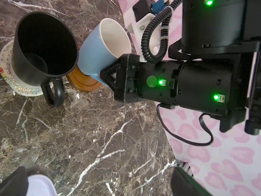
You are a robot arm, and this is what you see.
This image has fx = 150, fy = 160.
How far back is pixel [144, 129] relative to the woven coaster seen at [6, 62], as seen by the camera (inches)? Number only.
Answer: 10.5
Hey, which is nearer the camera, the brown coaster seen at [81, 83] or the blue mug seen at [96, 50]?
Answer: blue mug
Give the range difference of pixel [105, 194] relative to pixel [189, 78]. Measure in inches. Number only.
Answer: 5.8
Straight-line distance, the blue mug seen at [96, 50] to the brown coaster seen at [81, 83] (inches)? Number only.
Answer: 3.6
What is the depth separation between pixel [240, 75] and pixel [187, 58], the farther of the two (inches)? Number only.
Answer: 1.2
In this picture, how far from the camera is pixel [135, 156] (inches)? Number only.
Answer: 17.0
